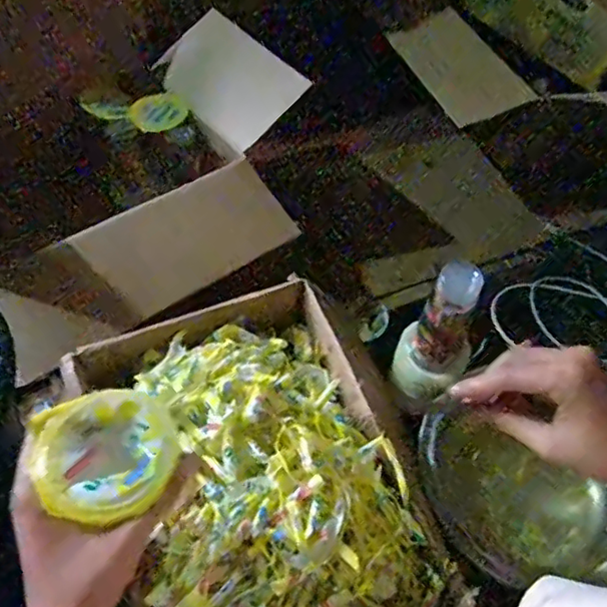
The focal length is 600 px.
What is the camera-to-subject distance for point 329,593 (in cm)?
44.6

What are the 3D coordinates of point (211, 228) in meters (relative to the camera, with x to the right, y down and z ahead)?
(-0.108, -0.088, 0.699)

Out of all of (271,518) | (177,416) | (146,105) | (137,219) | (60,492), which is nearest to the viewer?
(60,492)

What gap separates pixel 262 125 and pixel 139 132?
175 millimetres

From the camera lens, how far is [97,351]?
1.870 feet

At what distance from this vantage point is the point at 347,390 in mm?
573

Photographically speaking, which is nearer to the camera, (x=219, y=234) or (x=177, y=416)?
(x=177, y=416)

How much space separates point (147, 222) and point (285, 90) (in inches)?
11.13

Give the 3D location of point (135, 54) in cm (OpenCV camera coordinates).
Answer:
(-22.6, -33.6, 80.4)

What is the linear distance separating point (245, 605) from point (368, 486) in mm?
132

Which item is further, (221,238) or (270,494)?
(221,238)

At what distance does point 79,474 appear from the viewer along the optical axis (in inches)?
12.33

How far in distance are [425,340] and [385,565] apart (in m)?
0.219

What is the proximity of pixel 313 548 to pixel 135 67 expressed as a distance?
66.9cm

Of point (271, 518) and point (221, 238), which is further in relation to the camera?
point (221, 238)

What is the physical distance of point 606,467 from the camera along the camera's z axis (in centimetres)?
35.0

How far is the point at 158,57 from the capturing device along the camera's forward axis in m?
0.807

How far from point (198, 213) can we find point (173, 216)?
2.9 centimetres

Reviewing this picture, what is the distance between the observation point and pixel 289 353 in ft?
2.052

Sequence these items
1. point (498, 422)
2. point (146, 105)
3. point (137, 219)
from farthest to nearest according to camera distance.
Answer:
point (146, 105), point (137, 219), point (498, 422)

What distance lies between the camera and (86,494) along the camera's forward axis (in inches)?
11.98

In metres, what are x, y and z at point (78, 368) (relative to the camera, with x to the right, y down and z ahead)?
(-0.209, 0.060, 0.553)

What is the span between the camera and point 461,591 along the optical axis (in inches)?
18.57
